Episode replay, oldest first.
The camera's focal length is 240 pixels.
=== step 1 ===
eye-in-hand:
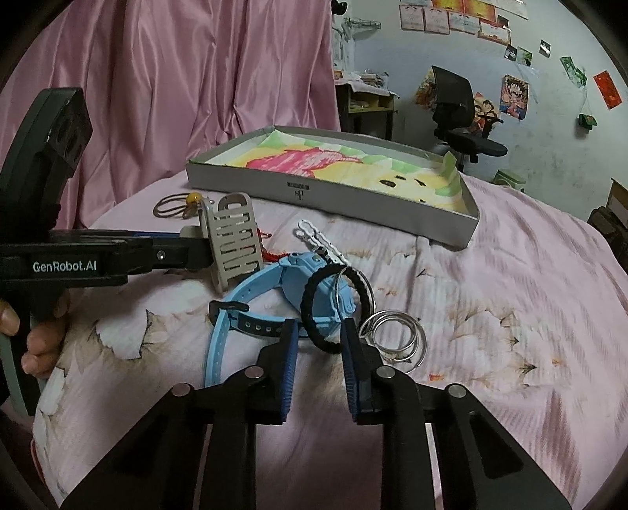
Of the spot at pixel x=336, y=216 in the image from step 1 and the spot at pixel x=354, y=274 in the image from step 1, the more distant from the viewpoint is the spot at pixel x=336, y=216 in the image from step 1.
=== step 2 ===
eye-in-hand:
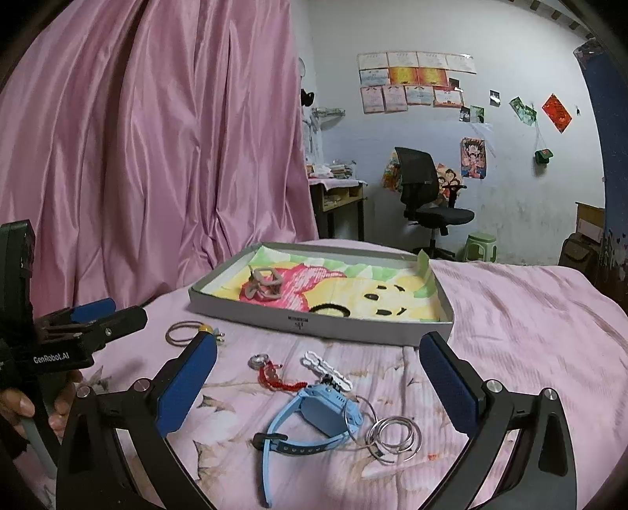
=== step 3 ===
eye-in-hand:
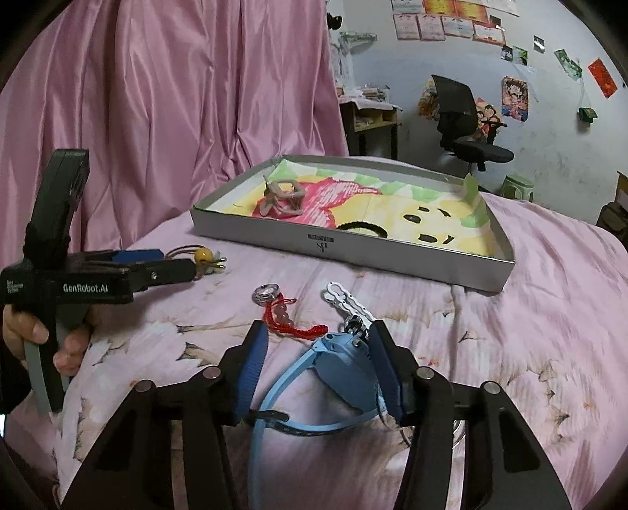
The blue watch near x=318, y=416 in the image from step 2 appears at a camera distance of 6.3 in.
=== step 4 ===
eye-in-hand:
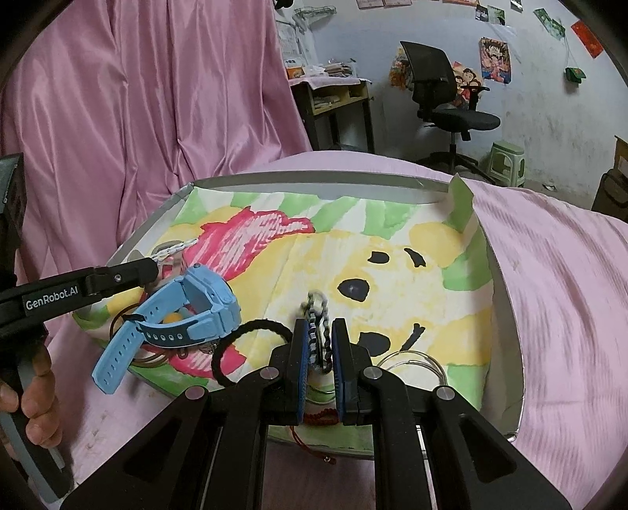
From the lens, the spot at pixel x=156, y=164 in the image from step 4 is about 23.6 in away.
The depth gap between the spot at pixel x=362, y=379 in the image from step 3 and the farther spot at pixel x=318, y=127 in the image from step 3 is 31.7 in.
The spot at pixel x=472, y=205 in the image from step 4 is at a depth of 7.1 in.
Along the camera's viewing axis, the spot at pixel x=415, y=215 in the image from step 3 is 11.4 in out.
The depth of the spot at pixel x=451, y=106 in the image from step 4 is 49.6 in.
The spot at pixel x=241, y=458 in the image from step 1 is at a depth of 1.7 in.
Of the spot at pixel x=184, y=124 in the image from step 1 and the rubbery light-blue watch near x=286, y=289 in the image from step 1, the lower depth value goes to the rubbery light-blue watch near x=286, y=289 in the image from step 1.
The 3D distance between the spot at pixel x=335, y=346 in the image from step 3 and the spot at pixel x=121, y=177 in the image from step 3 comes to 23.0 in.
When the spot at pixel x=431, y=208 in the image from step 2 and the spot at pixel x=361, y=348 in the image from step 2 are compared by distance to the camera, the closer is the spot at pixel x=361, y=348 in the image from step 2.
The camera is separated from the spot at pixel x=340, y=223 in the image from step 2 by 89.3 in.
